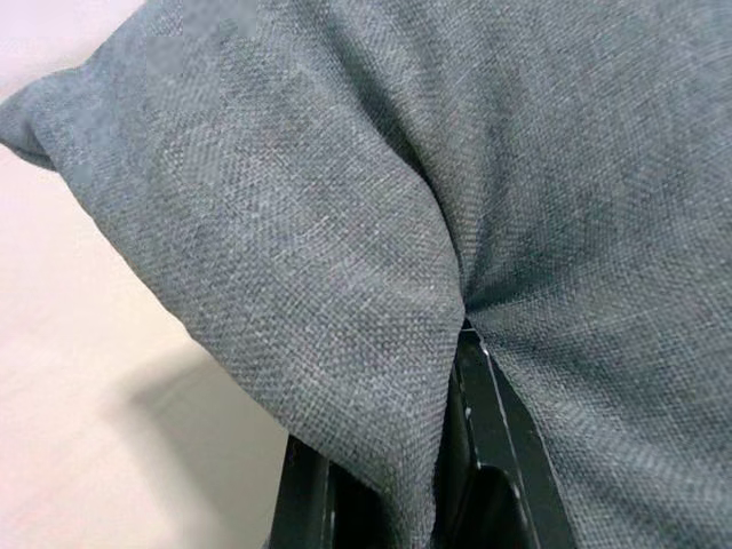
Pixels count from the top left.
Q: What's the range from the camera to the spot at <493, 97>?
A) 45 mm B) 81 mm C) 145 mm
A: B
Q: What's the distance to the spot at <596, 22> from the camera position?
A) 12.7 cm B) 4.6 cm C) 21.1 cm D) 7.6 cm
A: D
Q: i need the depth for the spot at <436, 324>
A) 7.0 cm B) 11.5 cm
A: A
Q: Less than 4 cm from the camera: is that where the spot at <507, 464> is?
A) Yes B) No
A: B
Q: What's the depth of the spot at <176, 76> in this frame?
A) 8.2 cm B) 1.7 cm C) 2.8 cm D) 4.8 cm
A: A
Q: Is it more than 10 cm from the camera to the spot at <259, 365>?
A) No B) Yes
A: A
